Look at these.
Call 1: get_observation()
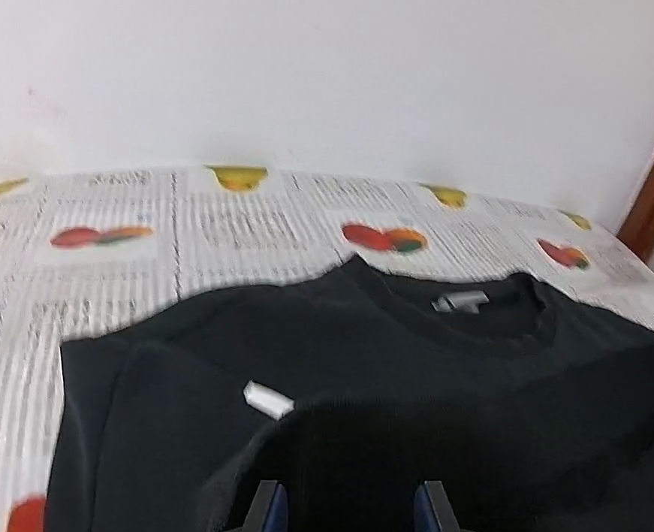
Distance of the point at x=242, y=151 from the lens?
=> 0.467 metres.
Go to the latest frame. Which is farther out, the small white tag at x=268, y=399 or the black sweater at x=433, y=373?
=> The black sweater, by depth.
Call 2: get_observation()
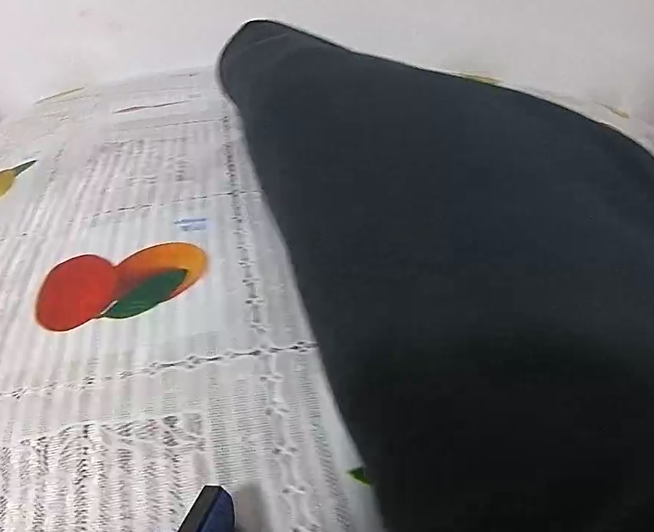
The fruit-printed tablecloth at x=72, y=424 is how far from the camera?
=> The depth is 0.130 metres.
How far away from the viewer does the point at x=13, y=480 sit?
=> 0.111 metres.
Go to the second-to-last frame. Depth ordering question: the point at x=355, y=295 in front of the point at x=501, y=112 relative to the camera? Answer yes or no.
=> Yes
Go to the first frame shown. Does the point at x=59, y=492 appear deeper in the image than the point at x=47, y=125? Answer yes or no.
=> No
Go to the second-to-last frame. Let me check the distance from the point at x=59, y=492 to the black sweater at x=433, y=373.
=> I'd say 0.210 metres.
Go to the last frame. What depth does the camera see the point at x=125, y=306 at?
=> About 0.176 metres from the camera.
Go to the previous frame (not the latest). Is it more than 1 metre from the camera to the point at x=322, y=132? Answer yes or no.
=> No
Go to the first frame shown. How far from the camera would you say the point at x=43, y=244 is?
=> About 0.309 metres.
